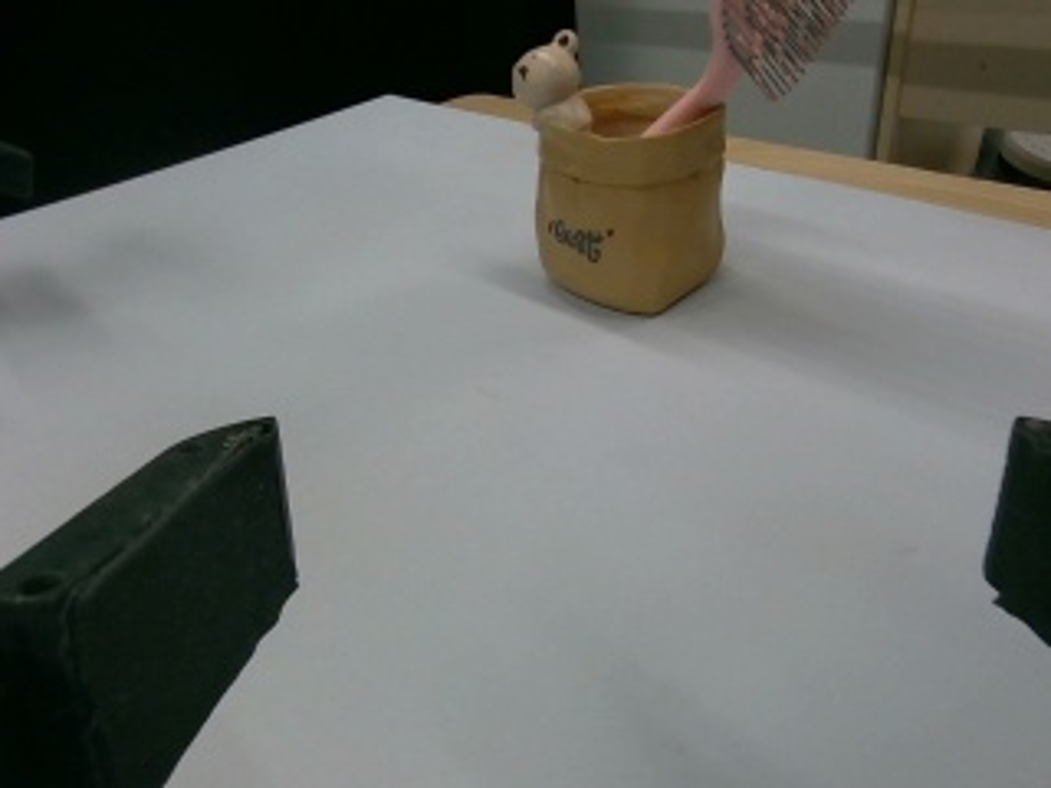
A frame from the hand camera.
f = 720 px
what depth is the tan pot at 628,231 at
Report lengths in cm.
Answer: 28.3 cm
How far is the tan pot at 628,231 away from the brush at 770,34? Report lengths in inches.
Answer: 3.3 in
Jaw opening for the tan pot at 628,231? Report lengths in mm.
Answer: 74 mm
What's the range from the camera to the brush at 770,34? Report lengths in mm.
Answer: 250 mm
